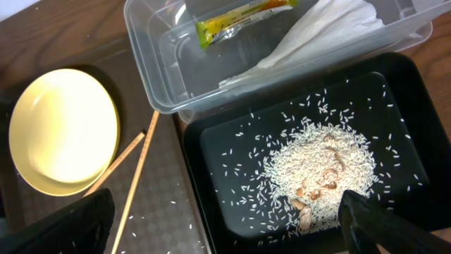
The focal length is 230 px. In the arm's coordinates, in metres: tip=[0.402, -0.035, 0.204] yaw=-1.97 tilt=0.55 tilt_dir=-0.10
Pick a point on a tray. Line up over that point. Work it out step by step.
Tray: at (387, 74)
Where the gripper would land: (252, 167)
Gap right in the picture: about 0.165 m
Gap up in the picture: about 0.114 m
Picture right, in the arm's axes = (cos(yaw), sin(yaw)) = (cos(-1.97), sin(-1.97)) = (-0.389, -0.921)
Picture up, in the arm's axes = (-sin(yaw), cos(yaw)) = (0.921, -0.389)
Move = gap right * picture right + gap up * picture up = 0.165 * (-0.389, -0.921) + 0.114 * (0.921, -0.389) = (0.041, -0.196) m
Goal = tip + move = (0.402, -0.035) + (0.041, -0.196) = (0.443, -0.231) m
Distance to move = sqrt(0.041^2 + (-0.196)^2) = 0.200 m
Lined up before moving (within 0.02 m)? 0.200 >= 0.02, so no
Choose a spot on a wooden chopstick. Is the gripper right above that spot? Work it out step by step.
Wooden chopstick: at (153, 120)
Where the gripper would land: (252, 167)
Gap right in the picture: about -0.140 m
Gap up in the picture: about 0.065 m
Picture right, in the arm's axes = (cos(yaw), sin(yaw)) = (cos(-1.97), sin(-1.97)) = (-0.389, -0.921)
Picture up, in the arm's axes = (-sin(yaw), cos(yaw)) = (0.921, -0.389)
Move = gap right * picture right + gap up * picture up = -0.140 * (-0.389, -0.921) + 0.065 * (0.921, -0.389) = (0.114, 0.104) m
Goal = tip + move = (0.402, -0.035) + (0.114, 0.104) = (0.516, 0.069) m
Distance to move = sqrt(0.114^2 + 0.104^2) = 0.154 m
Lined up (within 0.02 m)? 0.154 >= 0.02, so no
